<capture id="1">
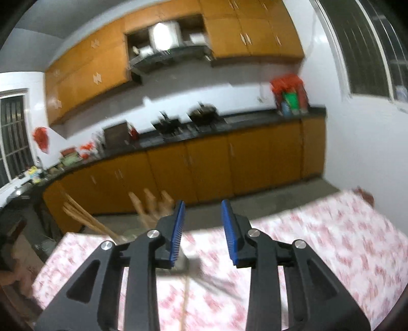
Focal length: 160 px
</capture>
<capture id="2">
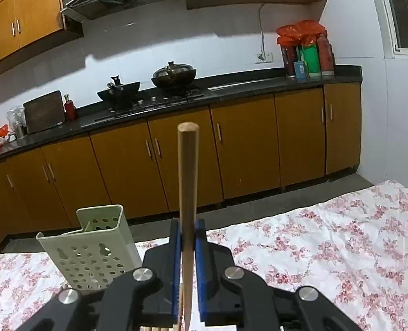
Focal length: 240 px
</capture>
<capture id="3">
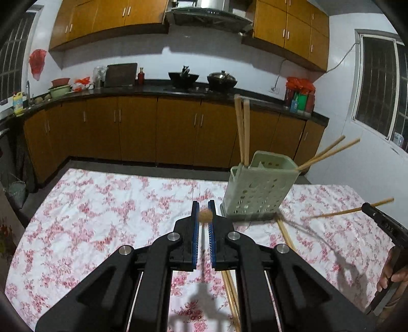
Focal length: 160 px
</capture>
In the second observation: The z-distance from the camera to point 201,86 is 190 cm.
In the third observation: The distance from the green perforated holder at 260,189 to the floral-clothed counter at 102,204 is 34 cm.
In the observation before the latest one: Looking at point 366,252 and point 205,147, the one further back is point 205,147.
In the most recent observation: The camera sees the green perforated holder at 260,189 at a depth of 28 cm.
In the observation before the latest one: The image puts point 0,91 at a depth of 163 cm.
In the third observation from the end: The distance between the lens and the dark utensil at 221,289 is 26 cm.
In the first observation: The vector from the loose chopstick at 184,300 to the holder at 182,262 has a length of 10 cm.
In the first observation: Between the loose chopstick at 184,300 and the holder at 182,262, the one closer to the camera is the loose chopstick.
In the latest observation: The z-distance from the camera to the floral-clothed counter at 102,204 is 30 cm.
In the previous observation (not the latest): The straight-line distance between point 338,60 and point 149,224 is 199 cm.
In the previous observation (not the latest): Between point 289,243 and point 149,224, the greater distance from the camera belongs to point 149,224.
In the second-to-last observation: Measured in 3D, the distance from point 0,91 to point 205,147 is 207 cm.
